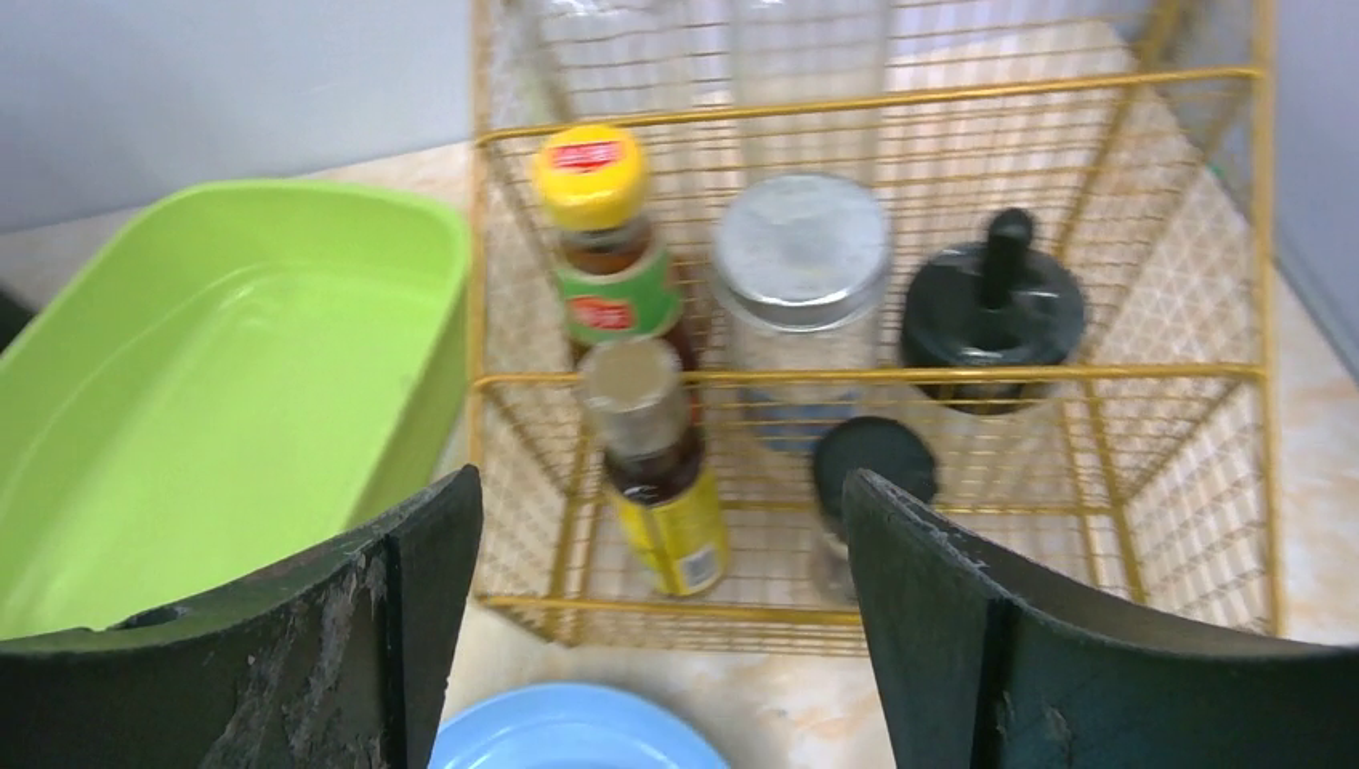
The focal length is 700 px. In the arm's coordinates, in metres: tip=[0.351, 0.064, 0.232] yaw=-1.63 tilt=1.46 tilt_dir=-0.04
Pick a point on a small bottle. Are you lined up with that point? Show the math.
Small bottle: pixel (662, 484)
Going straight down, the gripper lands at: (754, 683)
Error right in the picture: about -0.014 m
Error up in the picture: about 0.036 m
Picture right, in the arm's axes = (cos(yaw), sin(yaw)) = (cos(-1.63), sin(-1.63)) = (-0.059, -0.998)
Picture up, in the arm's axes = (-sin(yaw), cos(yaw)) = (0.998, -0.059)
Move = error right * picture right + error up * picture up = -0.014 * (-0.059, -0.998) + 0.036 * (0.998, -0.059) = (0.037, 0.012) m
New position = tip + move = (0.351, 0.064) + (0.037, 0.012) = (0.388, 0.076) m
Length of the move = sqrt(0.037^2 + 0.012^2) = 0.039 m
Lined up (within 0.02 m)? 0.039 >= 0.02, so no
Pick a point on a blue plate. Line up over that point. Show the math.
Blue plate: pixel (553, 724)
Going straight down, the gripper lands at: (754, 683)
Error right in the picture: about -0.093 m
Error up in the picture: about -0.017 m
Picture right, in the arm's axes = (cos(yaw), sin(yaw)) = (cos(-1.63), sin(-1.63)) = (-0.059, -0.998)
Picture up, in the arm's axes = (-sin(yaw), cos(yaw)) = (0.998, -0.059)
Move = error right * picture right + error up * picture up = -0.093 * (-0.059, -0.998) + (-0.017) * (0.998, -0.059) = (-0.011, 0.094) m
New position = tip + move = (0.351, 0.064) + (-0.011, 0.094) = (0.340, 0.158) m
Length of the move = sqrt((-0.011)^2 + 0.094^2) = 0.095 m
Already lined up (within 0.02 m)? 0.095 >= 0.02, so no
